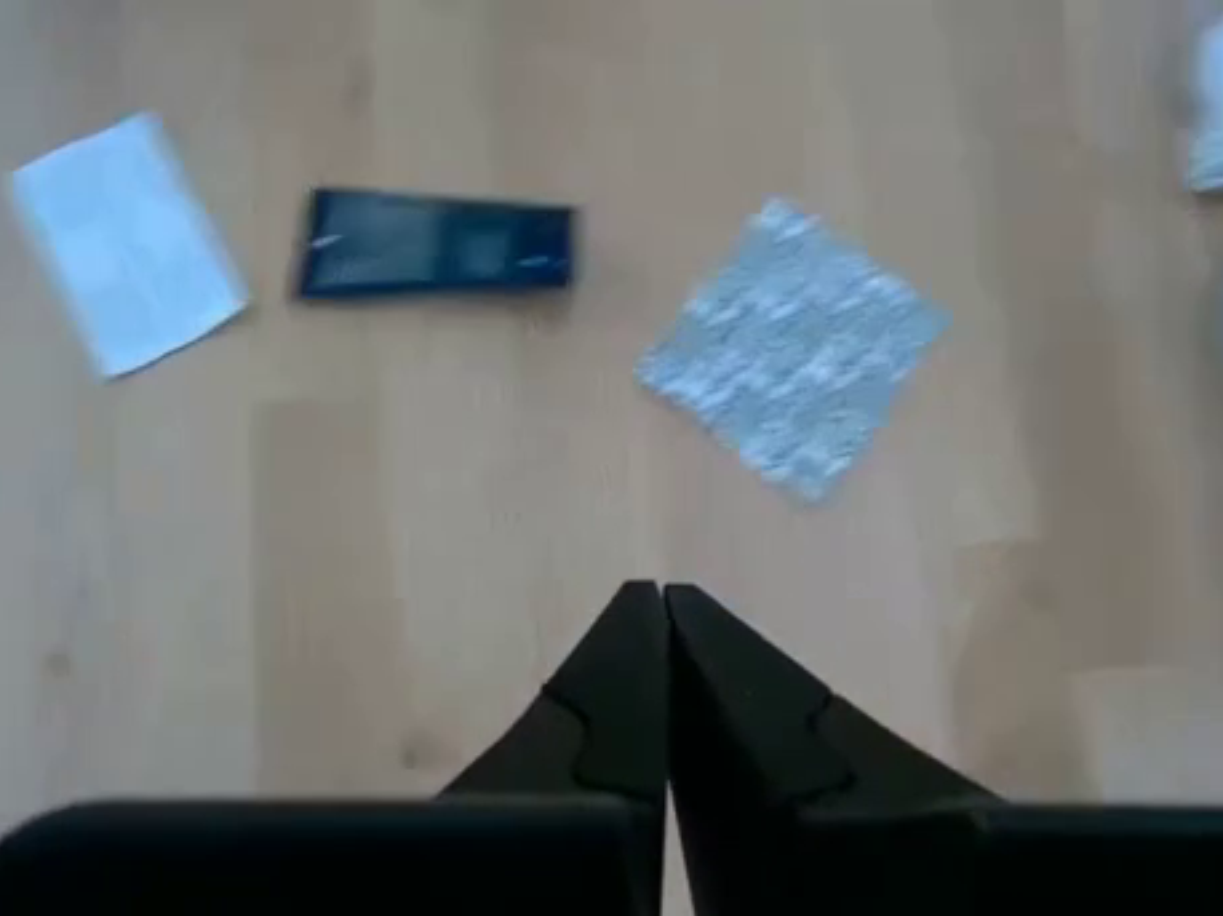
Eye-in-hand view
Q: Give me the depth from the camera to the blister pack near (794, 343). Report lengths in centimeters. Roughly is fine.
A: It's about 32 cm away.
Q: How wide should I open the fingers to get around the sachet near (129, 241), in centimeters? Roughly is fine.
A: 6 cm or so.
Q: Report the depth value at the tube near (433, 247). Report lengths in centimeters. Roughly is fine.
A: It's about 30 cm away.
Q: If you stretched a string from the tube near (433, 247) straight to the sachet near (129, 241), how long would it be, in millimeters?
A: ~114 mm
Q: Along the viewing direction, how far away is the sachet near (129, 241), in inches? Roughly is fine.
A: Depth: 12 in.
